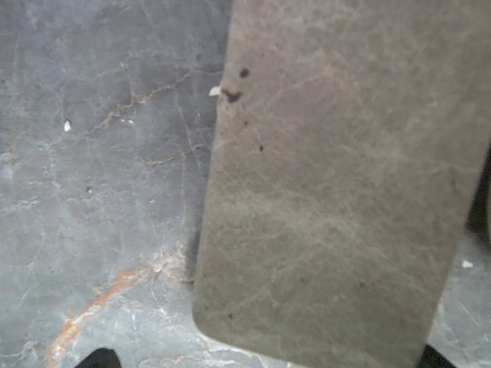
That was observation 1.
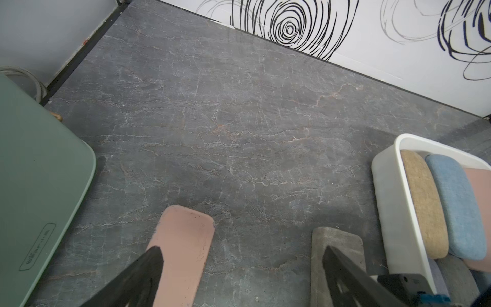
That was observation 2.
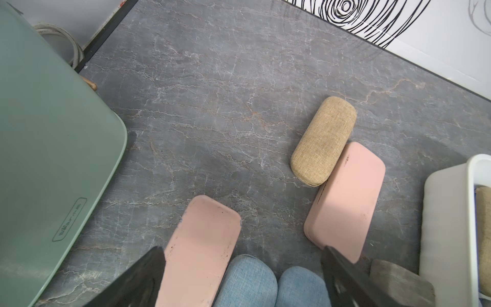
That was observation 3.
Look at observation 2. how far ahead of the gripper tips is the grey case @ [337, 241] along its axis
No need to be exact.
Around 4 in.
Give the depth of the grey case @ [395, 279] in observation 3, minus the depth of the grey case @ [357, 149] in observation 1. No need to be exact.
6 in.
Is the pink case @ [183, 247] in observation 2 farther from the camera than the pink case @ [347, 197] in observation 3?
No.
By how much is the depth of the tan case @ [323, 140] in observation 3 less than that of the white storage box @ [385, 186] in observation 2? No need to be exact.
2 in.
